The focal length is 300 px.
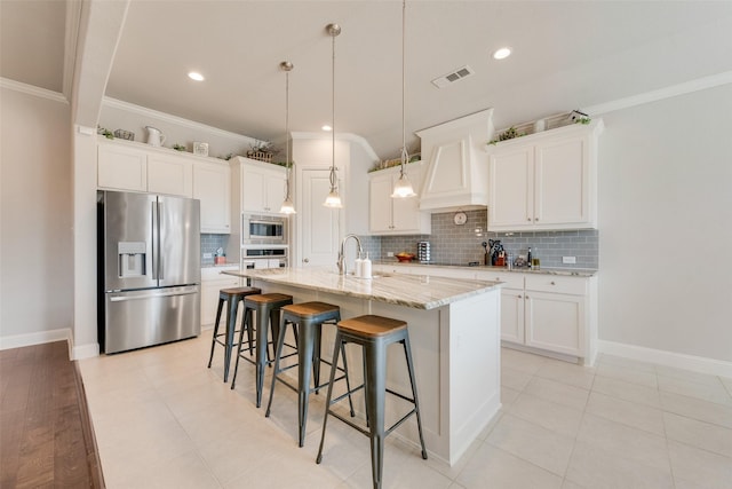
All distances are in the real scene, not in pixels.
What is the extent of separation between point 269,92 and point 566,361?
4452 mm

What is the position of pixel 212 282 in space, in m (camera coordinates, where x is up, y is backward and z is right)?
(-0.51, -4.07, -2.09)

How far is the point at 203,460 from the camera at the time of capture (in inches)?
67.1

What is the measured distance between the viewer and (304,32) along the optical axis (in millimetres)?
2568

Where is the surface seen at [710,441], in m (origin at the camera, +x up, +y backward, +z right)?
(-1.22, -1.86, 2.14)

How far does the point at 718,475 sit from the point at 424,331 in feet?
5.54

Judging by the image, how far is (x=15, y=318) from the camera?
3.49m

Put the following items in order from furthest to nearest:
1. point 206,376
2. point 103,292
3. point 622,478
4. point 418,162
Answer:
point 418,162
point 103,292
point 206,376
point 622,478

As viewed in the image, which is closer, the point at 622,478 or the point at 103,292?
the point at 622,478

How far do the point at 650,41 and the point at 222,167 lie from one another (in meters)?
4.99

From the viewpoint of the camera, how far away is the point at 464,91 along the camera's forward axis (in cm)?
349

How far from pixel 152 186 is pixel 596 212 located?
5.23 meters

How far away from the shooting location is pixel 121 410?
219 cm

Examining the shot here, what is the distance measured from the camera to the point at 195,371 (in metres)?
2.85

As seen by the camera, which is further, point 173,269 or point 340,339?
point 173,269

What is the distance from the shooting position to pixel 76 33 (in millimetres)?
2494

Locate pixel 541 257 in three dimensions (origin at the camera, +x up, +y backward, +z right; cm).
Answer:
(-15, -369, 216)

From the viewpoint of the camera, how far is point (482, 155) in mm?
3863

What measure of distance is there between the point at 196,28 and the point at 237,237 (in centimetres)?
257

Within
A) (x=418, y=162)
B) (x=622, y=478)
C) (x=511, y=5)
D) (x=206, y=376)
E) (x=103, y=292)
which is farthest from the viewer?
(x=418, y=162)

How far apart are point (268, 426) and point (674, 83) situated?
4.64 metres

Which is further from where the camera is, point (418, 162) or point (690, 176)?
point (418, 162)

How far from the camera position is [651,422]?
2.06 m
